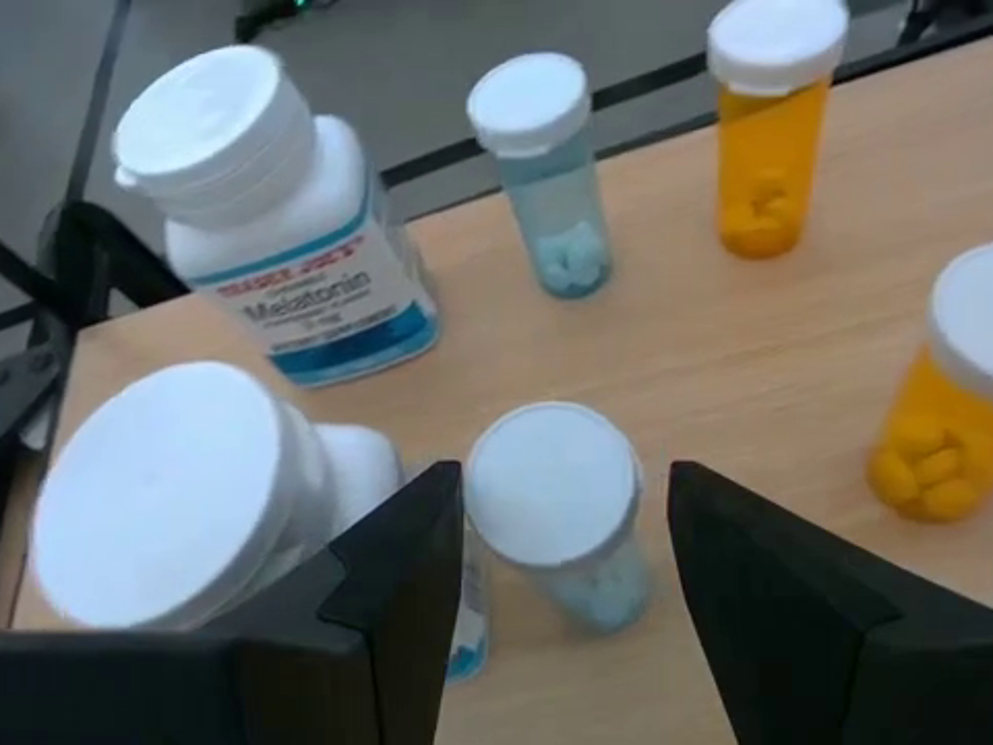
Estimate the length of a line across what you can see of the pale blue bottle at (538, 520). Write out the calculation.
Actual size ~ 2.4 cm
Edges: (472, 526), (639, 511)
Apparent size = sqrt((639 - 472)**2 + (526 - 511)**2) = 168 px
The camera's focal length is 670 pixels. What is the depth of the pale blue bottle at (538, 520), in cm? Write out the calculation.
Depth = focal length * actual size / apparent size = 670 * 2.4 / 168 = 9.6 cm
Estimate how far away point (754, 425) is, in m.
0.158
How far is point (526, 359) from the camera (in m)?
0.184
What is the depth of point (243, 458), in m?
0.088
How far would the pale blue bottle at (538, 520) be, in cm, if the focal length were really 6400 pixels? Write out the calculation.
Depth = focal length * actual size / apparent size = 6400 * 2.4 / 168 = 91.4 cm
